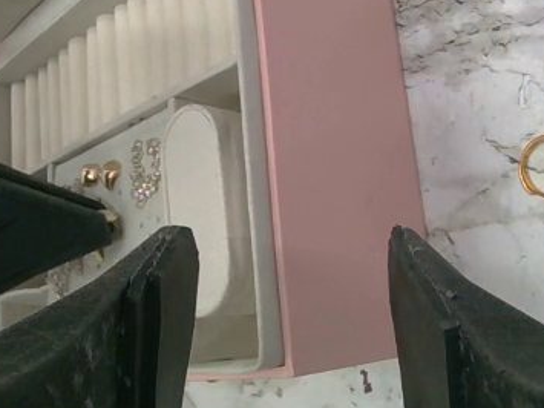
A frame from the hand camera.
Operator: Please tell me the depth of point (51, 117) as seen from the camera. Report lengths in mm.
Robot: 353
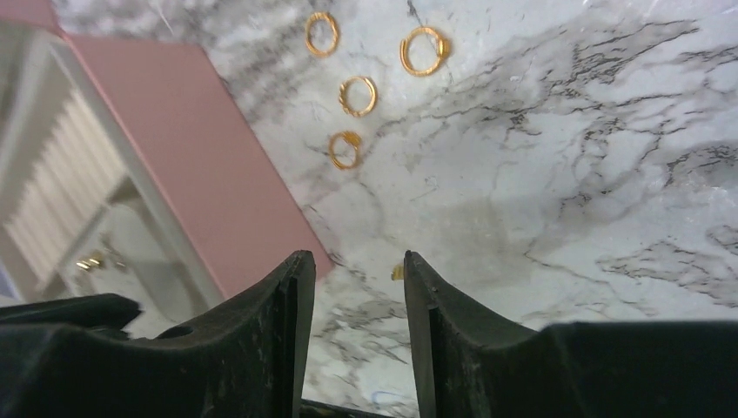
Operator: Please tell me the depth of point (101, 120) as seen from the camera. Report lengths in mm.
Robot: 178
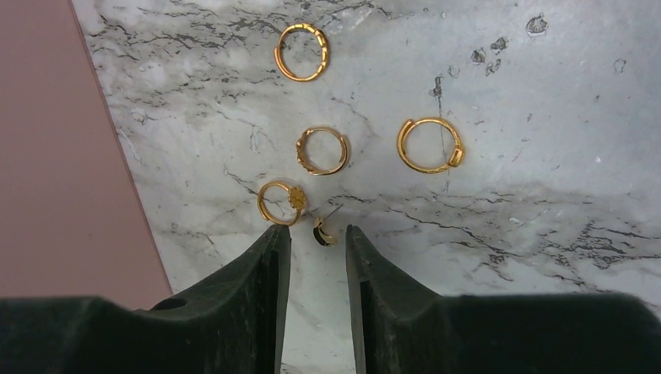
Operator: Please tell me the depth of point (555, 34) as seen from the camera. Report lengths in mm.
Robot: 116
